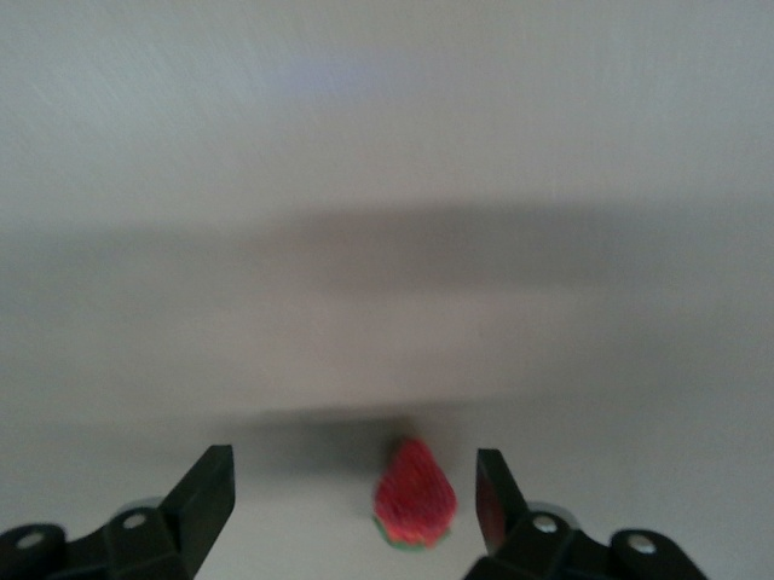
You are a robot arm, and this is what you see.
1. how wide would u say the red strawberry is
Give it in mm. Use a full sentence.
Width-wise, the red strawberry comes in at 29 mm.
